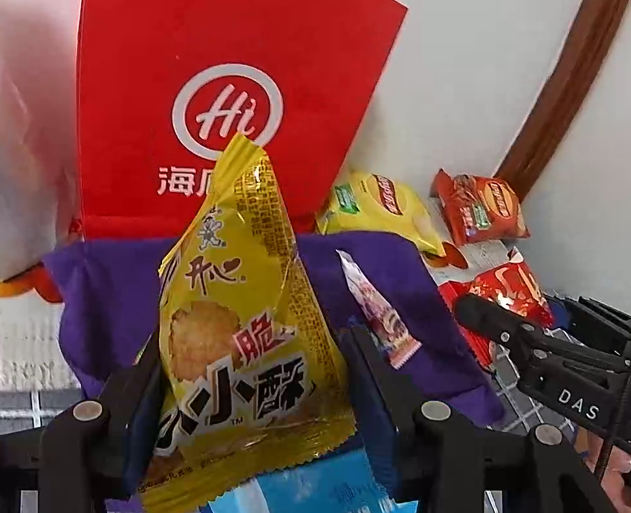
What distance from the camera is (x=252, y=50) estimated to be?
9.69 inches

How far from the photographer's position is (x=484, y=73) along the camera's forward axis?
0.505 meters

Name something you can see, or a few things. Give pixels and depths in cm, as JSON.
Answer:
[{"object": "yellow snack packet", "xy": [242, 340], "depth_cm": 8.9}]

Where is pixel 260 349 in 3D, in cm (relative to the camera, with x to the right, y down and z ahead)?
(-1.2, 2.2, 9.0)

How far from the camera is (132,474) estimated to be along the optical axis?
66 millimetres

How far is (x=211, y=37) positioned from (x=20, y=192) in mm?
183

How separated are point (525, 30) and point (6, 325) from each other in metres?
0.725

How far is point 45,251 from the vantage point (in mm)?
291

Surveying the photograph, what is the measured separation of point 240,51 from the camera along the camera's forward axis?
0.243 m

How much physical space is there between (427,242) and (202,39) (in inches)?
14.22

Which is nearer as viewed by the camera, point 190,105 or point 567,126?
point 190,105

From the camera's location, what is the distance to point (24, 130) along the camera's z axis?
0.235 m

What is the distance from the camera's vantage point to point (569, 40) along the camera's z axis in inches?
19.89

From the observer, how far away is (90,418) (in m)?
0.068

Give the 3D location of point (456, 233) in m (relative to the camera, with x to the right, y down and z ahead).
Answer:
(0.209, -0.031, 0.565)

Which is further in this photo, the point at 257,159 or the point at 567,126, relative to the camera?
the point at 567,126

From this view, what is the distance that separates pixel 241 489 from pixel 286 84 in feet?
0.931

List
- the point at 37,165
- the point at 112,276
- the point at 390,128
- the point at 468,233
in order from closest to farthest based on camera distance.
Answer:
the point at 37,165, the point at 112,276, the point at 390,128, the point at 468,233
